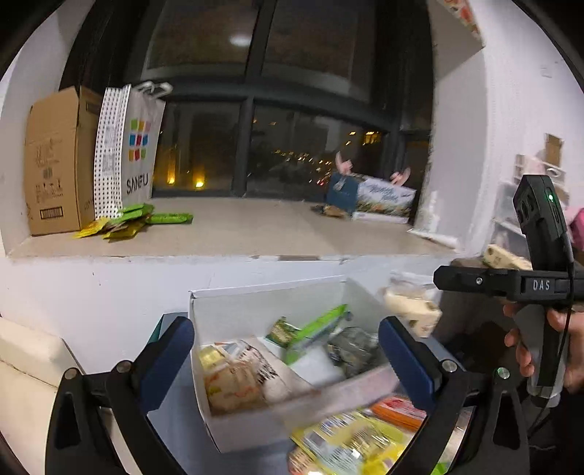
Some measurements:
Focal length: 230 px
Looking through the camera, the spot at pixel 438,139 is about 27.0 in away.
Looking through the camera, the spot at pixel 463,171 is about 23.8 in away.
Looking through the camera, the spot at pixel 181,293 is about 15.9 in away.
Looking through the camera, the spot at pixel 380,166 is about 40.0 in away.
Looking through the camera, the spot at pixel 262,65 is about 26.0 in away.
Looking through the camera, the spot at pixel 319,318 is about 13.9 in away.
